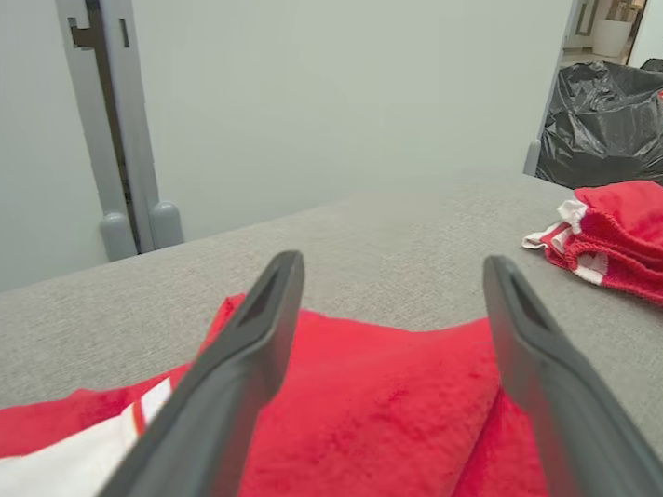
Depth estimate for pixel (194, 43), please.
approximately 65.6cm
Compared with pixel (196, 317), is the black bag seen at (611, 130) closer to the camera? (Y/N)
N
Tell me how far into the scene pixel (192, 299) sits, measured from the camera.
approximately 31.5cm
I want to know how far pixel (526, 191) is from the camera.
approximately 52.7cm
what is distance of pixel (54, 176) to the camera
approximately 63.5cm
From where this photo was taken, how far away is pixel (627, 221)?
approximately 36.5cm
